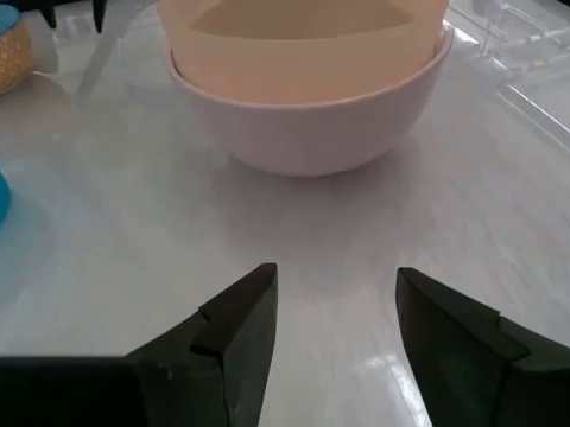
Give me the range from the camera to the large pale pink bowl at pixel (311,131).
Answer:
20.8 cm.
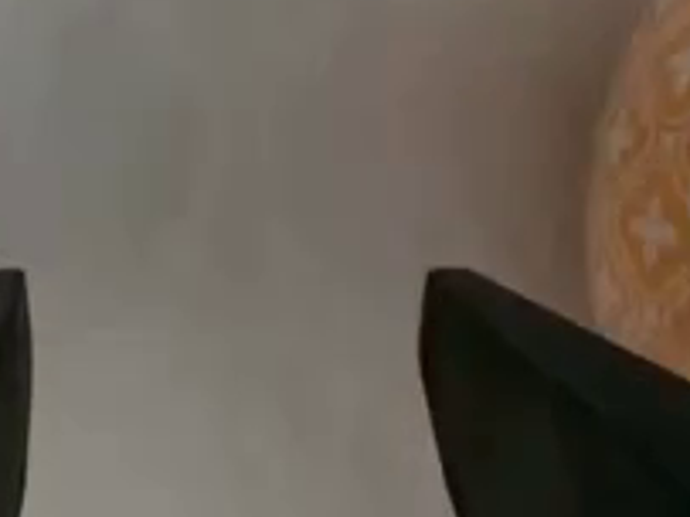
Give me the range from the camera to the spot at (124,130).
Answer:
13.1 cm.
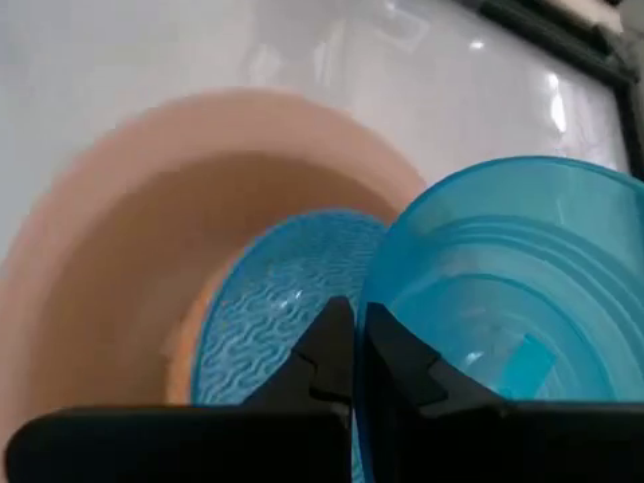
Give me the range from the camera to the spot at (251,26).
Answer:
34.2 cm.
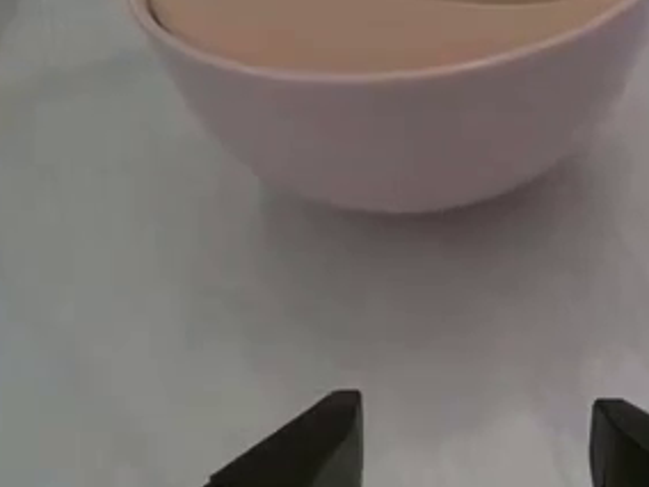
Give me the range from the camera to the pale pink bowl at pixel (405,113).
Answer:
20.8 cm.
